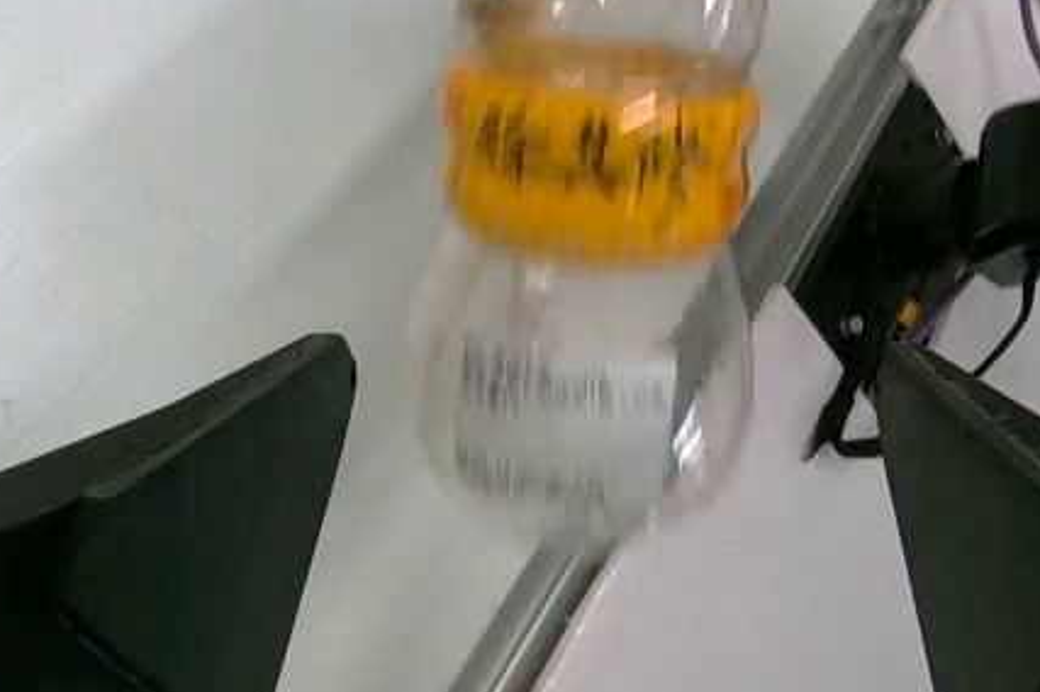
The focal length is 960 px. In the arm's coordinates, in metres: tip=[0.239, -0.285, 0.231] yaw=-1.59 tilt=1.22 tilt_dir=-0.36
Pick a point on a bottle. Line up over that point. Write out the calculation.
Bottle: at (578, 327)
Spot straight below the gripper: (609, 360)
Gap right in the image ≈ -0.005 m
Gap up in the image ≈ 0.005 m
Image right, in the arm's axes = (cos(yaw), sin(yaw)) = (cos(-1.59), sin(-1.59)) = (-0.019, -1.000)
Image up, in the arm's axes = (-sin(yaw), cos(yaw)) = (1.000, -0.019)
Move = gap right * image right + gap up * image up = -0.005 * (-0.019, -1.000) + 0.005 * (1.000, -0.019) = (0.005, 0.005) m
Target = tip + move = (0.239, -0.285) + (0.005, 0.005) = (0.244, -0.280) m
Distance to move = sqrt(0.005^2 + 0.005^2) = 0.007 m
Already lined up (within 0.02 m)? 0.007 < 0.02, so yes
